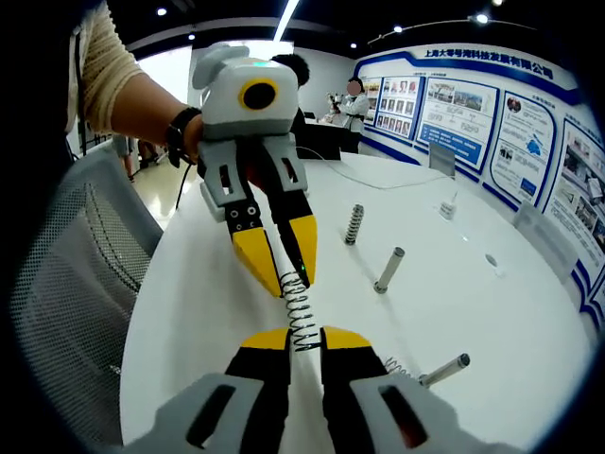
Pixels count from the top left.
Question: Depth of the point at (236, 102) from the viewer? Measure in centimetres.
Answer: 10.9 centimetres.

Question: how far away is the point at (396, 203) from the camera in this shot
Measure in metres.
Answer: 0.426 metres.

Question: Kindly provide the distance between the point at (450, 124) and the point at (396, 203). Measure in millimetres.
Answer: 2346 millimetres.

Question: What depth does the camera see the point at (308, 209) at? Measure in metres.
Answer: 0.142 metres.

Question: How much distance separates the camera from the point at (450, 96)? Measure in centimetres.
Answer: 152.2 centimetres.

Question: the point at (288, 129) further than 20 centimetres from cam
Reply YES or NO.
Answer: NO.

